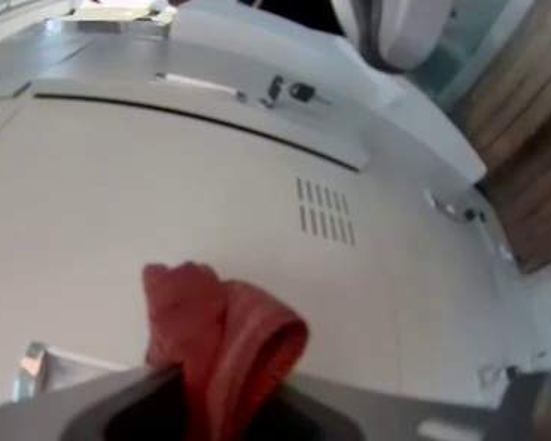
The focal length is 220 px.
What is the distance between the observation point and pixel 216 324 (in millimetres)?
87

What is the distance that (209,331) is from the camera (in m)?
0.085

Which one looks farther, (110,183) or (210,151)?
(210,151)

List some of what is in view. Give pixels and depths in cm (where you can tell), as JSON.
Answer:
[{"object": "pale grey locker door", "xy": [100, 212], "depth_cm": 12.1}, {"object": "red cloth", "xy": [222, 370]}]

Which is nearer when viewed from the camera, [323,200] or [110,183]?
[110,183]

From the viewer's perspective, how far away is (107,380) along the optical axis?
0.053 meters

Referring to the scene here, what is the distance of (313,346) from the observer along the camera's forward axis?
14.0 cm

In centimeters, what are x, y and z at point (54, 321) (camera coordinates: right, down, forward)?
(-11.6, 5.3, 7.4)

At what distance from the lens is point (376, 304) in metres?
0.187

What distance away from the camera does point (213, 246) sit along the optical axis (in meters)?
0.147

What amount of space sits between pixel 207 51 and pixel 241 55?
7.4 cm

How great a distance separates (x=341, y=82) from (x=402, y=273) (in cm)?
47.2

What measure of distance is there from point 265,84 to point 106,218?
29.6 cm

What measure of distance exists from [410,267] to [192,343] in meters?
0.243

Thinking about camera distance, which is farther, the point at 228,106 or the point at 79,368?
the point at 228,106

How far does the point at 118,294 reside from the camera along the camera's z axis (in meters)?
0.101

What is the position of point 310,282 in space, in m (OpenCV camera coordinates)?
(0.027, 0.045, 0.167)

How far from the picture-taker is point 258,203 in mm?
187
